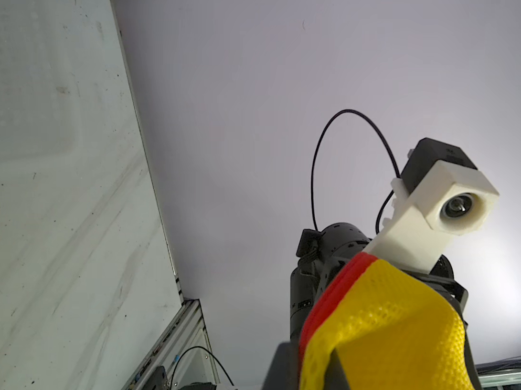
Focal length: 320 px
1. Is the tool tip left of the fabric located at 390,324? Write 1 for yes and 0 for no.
1
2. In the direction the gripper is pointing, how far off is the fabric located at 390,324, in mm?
Roughly 8mm ahead of the tips.
